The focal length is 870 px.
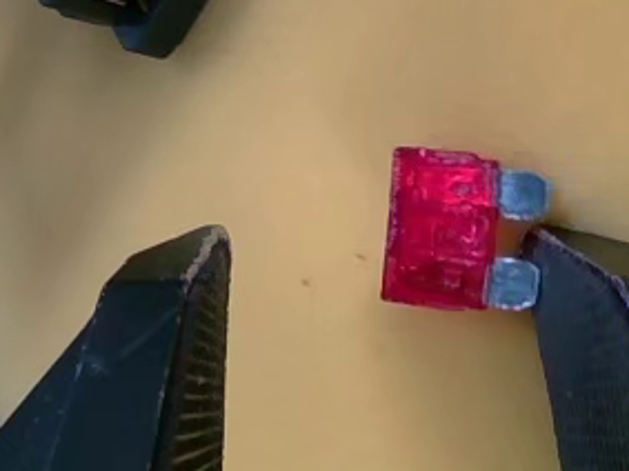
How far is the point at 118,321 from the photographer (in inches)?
2.86

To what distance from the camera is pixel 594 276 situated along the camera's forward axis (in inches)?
3.12

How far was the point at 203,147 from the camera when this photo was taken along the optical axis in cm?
14.4

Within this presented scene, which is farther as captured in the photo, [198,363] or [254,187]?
[254,187]

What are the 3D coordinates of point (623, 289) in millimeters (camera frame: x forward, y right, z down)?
(75, 26, 5)

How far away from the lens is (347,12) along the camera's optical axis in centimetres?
12.0

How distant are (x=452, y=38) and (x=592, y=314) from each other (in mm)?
41

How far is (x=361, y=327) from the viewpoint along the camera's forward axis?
114 mm

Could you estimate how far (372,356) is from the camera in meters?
0.11

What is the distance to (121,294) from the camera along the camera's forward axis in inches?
2.99

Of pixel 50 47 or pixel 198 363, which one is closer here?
pixel 198 363

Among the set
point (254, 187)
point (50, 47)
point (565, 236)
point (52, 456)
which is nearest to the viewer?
point (52, 456)

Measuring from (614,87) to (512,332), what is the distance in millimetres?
29

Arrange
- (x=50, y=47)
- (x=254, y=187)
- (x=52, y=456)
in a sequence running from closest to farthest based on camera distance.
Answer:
(x=52, y=456)
(x=254, y=187)
(x=50, y=47)

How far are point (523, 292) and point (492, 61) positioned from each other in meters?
0.03

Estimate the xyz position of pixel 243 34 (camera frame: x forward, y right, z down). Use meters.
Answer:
(0.138, -0.011, -0.032)

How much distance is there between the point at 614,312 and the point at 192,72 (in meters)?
0.09

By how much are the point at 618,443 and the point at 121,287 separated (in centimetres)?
4.5

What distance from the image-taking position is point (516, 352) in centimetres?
9.7

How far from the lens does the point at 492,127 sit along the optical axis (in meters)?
0.10

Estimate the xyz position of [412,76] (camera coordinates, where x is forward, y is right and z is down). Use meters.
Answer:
(0.110, 0.013, -0.020)

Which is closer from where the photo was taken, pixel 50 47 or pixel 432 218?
pixel 432 218

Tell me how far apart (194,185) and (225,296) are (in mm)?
51
